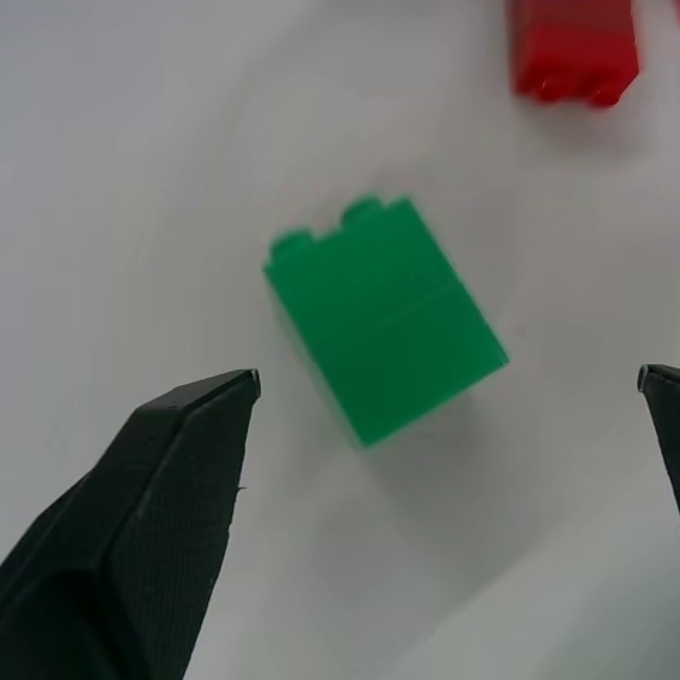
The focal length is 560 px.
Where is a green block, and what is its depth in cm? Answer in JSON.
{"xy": [398, 339], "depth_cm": 11.1}
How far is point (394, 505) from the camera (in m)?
0.131
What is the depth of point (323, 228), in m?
0.141
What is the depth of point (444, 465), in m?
0.135
